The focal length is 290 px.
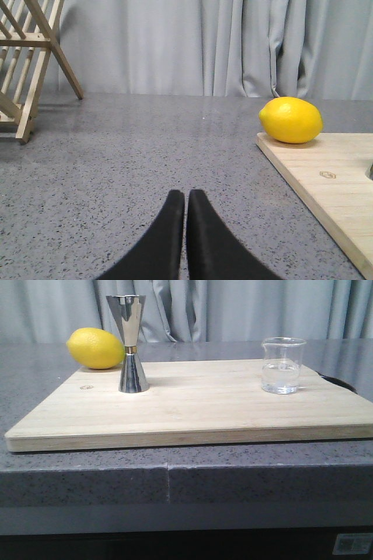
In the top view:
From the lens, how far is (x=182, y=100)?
0.72 m

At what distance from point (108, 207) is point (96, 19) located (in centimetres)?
55.0

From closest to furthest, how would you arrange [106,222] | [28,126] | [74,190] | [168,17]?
[106,222] < [74,190] < [28,126] < [168,17]

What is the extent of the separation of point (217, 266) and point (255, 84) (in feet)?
2.47

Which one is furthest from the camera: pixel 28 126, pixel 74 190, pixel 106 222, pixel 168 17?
pixel 168 17

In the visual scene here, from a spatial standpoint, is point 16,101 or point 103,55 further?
point 103,55

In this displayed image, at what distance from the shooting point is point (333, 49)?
776mm

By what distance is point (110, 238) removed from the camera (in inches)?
9.73

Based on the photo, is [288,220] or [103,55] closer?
[288,220]

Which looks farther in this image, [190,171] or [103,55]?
[103,55]

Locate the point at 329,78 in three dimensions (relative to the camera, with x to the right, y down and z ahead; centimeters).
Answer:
(39.4, -13.8, 80.1)

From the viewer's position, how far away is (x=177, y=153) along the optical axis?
0.41 m

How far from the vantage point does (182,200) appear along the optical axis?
10.4 cm

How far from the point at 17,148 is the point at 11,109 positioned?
0.06 meters

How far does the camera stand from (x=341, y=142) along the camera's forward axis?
1.409 feet

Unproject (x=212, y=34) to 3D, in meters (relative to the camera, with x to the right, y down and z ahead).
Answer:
(0.063, -0.240, 0.733)

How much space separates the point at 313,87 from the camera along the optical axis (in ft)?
2.62

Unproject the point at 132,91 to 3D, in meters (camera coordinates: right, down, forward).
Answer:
(-0.147, -0.100, 0.777)

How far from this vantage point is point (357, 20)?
0.74 meters

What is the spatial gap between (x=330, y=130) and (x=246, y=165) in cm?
24.9

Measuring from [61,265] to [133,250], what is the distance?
18.5 cm

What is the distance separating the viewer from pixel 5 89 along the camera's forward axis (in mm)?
471

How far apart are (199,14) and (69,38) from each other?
12.66 inches
